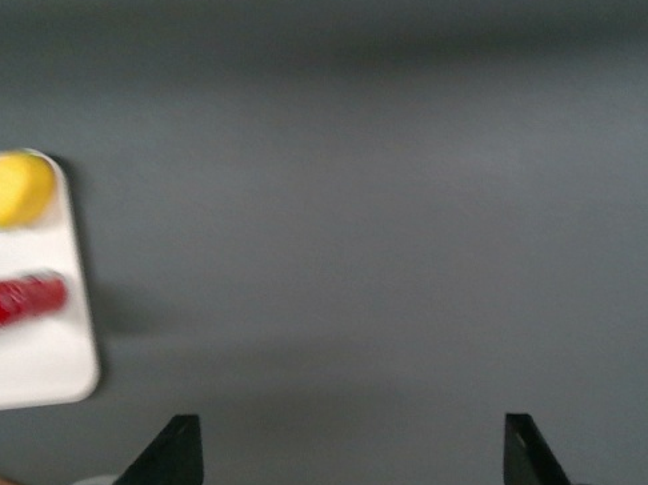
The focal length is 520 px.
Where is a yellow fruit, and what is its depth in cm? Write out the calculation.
Location: (16, 189)
Endpoints: (16, 152), (16, 225)
Span in pixels = 225 - 152 = 73 px
True span: about 7.4 cm
Depth = focal length * true span / span in pixels = 520 * 7.4 / 73 = 52.7 cm
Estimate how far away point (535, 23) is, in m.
0.512
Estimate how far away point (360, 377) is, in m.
0.545
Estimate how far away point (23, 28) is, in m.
0.536
